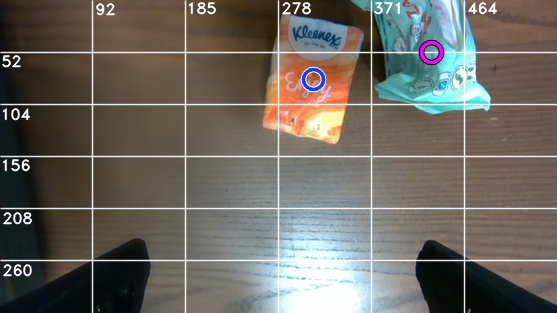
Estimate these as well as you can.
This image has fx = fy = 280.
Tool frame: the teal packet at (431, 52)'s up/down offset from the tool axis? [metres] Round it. 0.06 metres up
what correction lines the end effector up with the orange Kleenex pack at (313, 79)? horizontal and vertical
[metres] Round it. 0.02 metres to the right / 0.04 metres up
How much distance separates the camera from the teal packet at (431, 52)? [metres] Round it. approx. 0.16 metres
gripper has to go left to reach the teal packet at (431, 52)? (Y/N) N
